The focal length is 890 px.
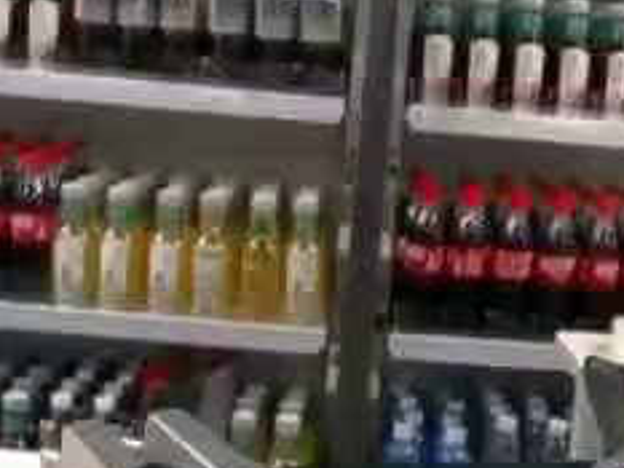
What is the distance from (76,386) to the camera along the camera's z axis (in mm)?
1493

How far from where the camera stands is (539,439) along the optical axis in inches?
54.21

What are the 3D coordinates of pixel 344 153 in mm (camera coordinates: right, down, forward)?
(49, -117, 1285)

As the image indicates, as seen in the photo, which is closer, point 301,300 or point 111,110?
point 301,300

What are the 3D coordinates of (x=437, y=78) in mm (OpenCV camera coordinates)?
(200, -244, 1378)

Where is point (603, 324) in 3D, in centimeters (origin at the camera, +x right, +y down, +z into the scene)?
(46.6, 14.5, 138.0)

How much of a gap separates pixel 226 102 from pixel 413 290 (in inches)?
16.16

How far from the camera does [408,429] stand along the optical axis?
1396 millimetres

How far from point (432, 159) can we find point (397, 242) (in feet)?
0.977

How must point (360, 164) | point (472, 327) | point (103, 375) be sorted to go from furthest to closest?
point (103, 375), point (472, 327), point (360, 164)

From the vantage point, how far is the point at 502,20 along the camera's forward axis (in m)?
1.383

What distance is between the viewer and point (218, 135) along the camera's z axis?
168.9cm

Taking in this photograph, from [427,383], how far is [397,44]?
2.076 feet

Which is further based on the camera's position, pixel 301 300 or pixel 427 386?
pixel 427 386

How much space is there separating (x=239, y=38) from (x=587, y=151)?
676 mm

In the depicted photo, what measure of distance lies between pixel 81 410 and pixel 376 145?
0.627m

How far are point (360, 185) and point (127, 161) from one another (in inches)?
24.00

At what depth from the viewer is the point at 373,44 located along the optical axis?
1.242m

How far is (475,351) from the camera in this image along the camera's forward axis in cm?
133.7

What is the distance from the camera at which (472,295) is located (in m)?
1.406

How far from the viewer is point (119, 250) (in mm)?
1405

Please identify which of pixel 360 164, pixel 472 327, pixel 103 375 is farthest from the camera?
pixel 103 375
